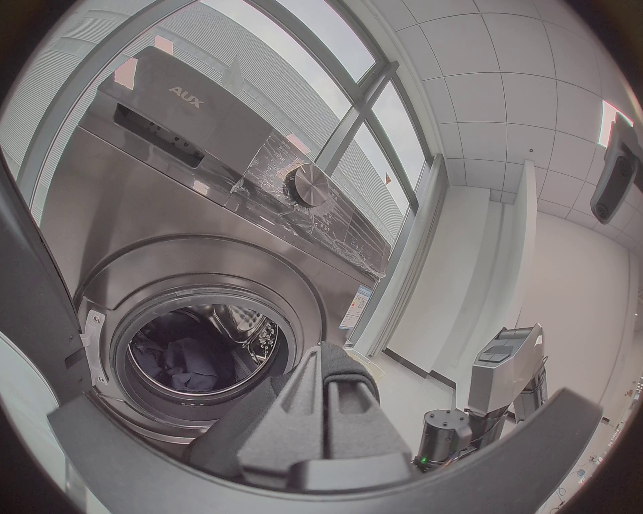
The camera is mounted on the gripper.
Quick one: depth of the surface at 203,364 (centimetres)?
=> The surface at 203,364 has a depth from the camera of 34.6 cm.
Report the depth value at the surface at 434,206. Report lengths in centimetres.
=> The surface at 434,206 sits 203.5 cm from the camera.
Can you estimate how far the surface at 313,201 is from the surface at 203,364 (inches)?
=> The surface at 203,364 and the surface at 313,201 sit about 18.4 in from each other.
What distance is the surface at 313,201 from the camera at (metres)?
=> The z-distance from the camera to the surface at 313,201 is 0.226 m.
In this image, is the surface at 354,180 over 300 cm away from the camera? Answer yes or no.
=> no
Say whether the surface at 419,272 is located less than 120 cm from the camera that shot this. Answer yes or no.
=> no
